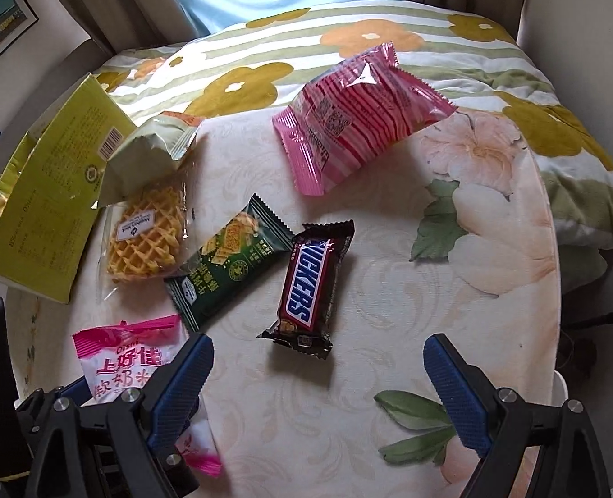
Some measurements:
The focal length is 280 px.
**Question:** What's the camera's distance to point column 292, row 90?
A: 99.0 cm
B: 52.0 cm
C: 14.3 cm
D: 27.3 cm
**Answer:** B

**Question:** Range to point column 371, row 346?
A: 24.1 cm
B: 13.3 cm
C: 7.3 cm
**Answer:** B

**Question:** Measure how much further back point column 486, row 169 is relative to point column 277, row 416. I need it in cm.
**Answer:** 2.5 cm.

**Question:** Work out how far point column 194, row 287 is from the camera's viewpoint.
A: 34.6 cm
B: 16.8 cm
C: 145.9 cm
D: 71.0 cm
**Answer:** B

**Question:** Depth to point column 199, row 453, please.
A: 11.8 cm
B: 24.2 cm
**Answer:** A

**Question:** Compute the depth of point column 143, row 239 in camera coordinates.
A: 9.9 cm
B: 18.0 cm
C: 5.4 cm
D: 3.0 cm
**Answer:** B

